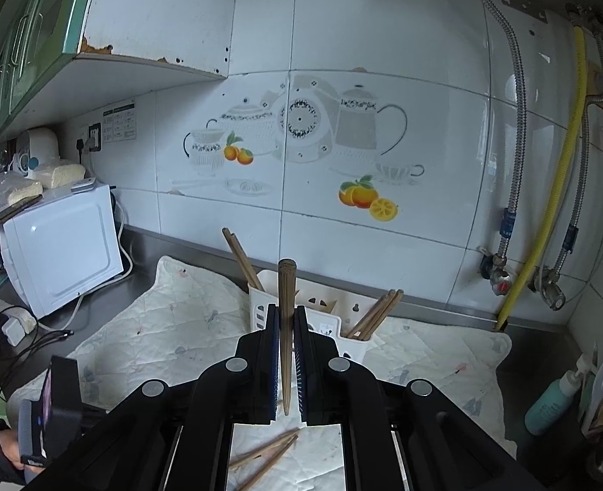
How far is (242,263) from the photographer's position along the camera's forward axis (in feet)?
1.161

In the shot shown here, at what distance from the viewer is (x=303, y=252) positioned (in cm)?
49.4

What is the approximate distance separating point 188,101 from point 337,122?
309mm

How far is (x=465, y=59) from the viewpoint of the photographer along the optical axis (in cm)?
27.9

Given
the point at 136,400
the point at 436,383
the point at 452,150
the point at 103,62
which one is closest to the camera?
the point at 136,400

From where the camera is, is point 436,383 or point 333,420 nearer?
point 333,420

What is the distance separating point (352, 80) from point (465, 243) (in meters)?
0.317

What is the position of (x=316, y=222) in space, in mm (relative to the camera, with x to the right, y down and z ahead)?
(26, -40, 464)

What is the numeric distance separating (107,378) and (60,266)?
299 mm

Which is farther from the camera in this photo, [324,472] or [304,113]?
[304,113]

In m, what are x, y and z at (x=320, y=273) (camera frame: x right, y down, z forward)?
(0.035, 0.052, 0.497)

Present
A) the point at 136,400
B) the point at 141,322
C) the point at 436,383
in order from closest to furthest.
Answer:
the point at 136,400 → the point at 436,383 → the point at 141,322

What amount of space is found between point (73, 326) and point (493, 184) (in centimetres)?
84.9

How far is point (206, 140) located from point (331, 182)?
26.1cm

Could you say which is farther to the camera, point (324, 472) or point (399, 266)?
point (399, 266)

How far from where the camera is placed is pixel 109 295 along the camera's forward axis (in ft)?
1.769

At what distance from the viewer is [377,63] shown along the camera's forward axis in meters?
0.333

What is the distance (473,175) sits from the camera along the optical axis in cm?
34.5

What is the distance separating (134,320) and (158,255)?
0.206 metres

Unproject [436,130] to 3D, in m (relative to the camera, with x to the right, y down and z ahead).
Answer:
(0.207, -0.172, 0.343)

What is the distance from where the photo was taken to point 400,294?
0.259 m

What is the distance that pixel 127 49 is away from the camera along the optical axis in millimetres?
208

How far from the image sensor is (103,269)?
21.38 inches
